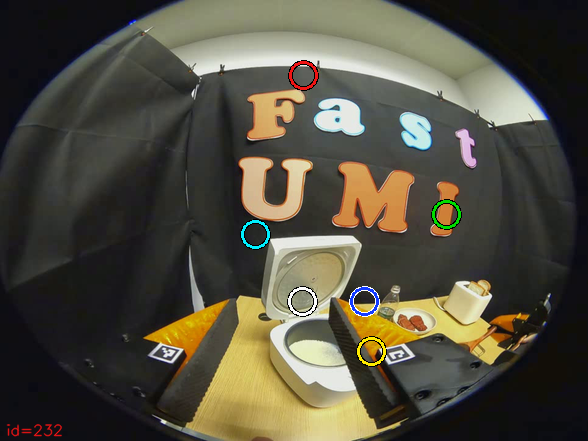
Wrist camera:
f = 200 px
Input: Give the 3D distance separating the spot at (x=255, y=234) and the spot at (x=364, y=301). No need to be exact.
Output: I'd say 655 millimeters.
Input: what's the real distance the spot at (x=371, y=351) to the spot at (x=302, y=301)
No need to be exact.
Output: They're about 403 millimeters apart.
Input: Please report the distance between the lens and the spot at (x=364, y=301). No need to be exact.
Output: Close to 855 millimeters.
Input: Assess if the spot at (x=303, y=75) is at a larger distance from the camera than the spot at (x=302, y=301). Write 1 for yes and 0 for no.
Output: 1
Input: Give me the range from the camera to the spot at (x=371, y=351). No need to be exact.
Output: Around 70 millimeters.
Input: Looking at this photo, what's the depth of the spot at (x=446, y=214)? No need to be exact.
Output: It's roughly 773 millimeters from the lens.
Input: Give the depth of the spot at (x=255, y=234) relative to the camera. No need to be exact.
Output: 895 millimeters.
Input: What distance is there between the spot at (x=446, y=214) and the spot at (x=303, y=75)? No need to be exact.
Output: About 1082 millimeters.
